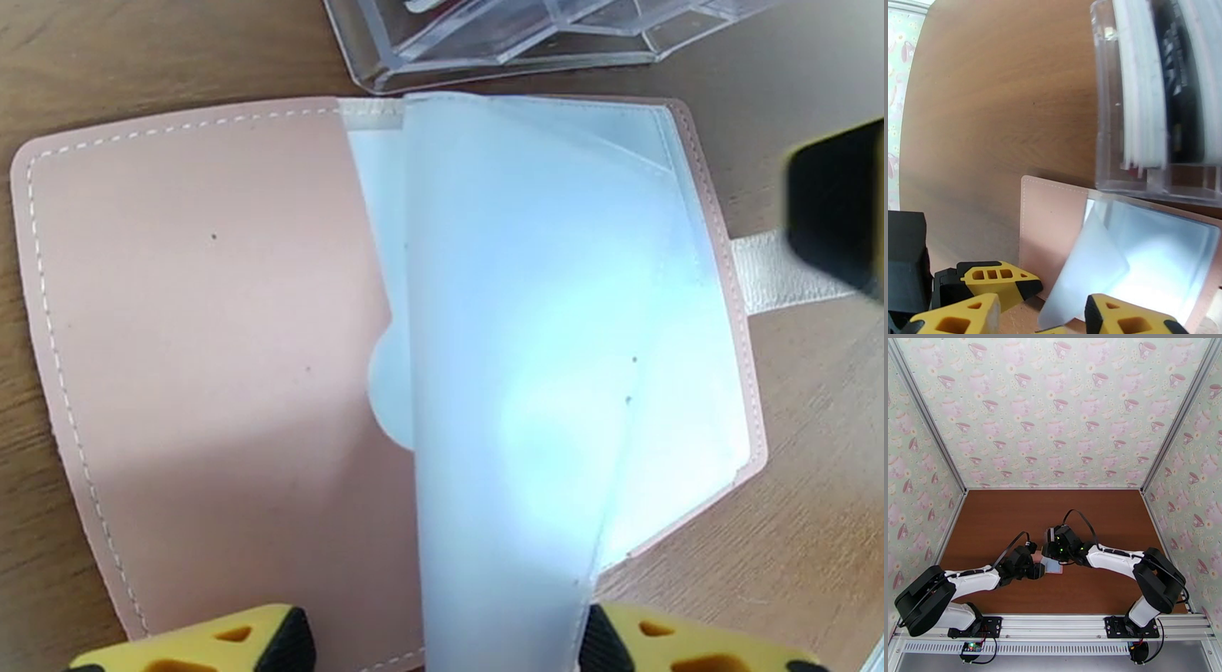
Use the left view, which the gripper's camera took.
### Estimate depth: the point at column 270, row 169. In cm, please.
9.9

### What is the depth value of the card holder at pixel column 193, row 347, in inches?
3.6

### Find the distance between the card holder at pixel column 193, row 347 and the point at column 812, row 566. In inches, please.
8.0

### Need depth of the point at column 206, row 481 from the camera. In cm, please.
9.0

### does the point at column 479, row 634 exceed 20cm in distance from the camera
no

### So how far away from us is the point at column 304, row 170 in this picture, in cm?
10.1

